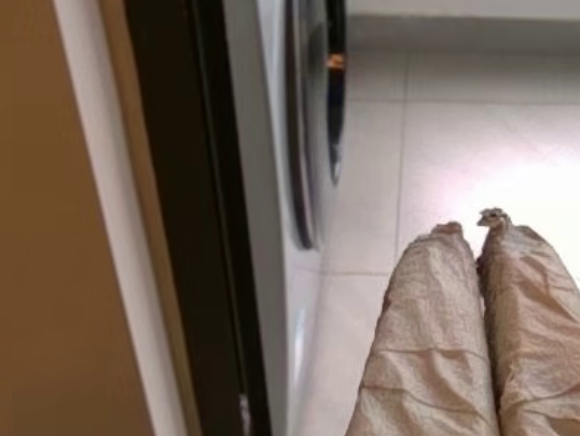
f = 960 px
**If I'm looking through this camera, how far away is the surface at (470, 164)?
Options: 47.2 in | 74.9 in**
74.9 in

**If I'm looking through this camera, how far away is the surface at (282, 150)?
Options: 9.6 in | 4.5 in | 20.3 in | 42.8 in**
42.8 in

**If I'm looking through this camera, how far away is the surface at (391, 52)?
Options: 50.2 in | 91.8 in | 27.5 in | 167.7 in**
91.8 in

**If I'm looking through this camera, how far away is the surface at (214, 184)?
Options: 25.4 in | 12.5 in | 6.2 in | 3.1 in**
25.4 in

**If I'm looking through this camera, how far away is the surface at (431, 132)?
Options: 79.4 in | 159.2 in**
79.4 in

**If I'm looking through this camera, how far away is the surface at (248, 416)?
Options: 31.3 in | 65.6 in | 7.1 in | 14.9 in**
31.3 in

